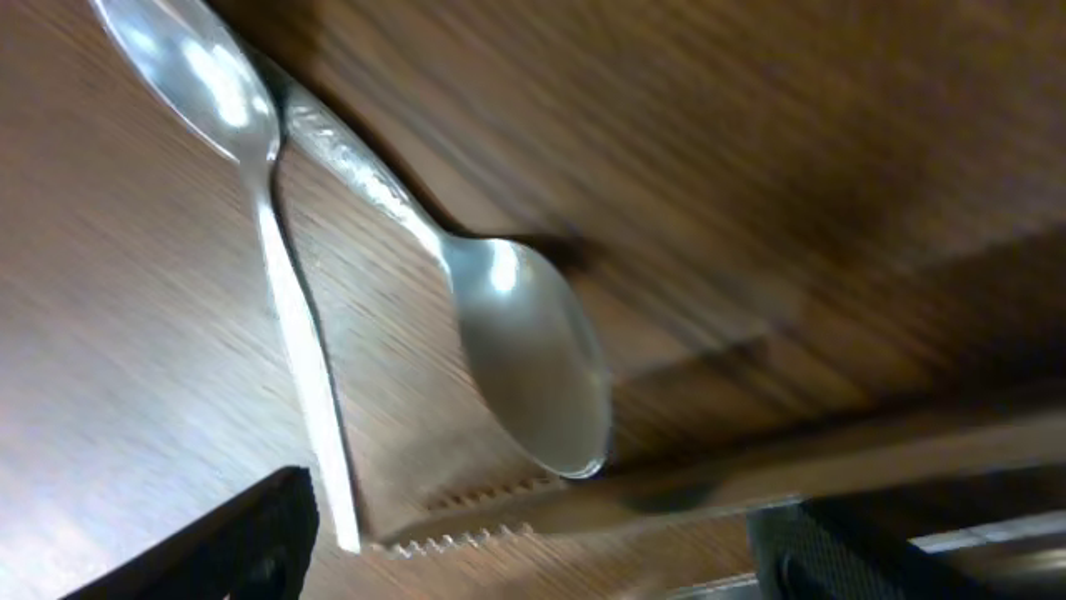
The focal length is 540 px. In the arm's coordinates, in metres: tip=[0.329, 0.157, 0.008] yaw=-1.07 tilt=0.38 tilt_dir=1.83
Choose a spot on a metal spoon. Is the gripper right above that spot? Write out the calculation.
Metal spoon: pixel (172, 35)
Going straight down, the gripper lands at: (562, 437)
Offset right in the picture ≈ -0.071 m
Offset up in the picture ≈ 0.075 m
Picture right, in the arm's axes = (cos(yaw), sin(yaw)) = (cos(-1.07), sin(-1.07)) = (0.480, -0.877)
Picture up, in the arm's axes = (-sin(yaw), cos(yaw)) = (0.877, 0.480)
Move = offset right · picture right + offset up · picture up = -0.071 · (0.480, -0.877) + 0.075 · (0.877, 0.480) = (0.032, 0.098) m
Target = tip + move = (0.329, 0.157) + (0.032, 0.098) = (0.361, 0.255) m
Distance to move = √(0.032² + 0.098²) = 0.103 m
Lined up (within 0.02 m)? 0.103 ≥ 0.02, so no
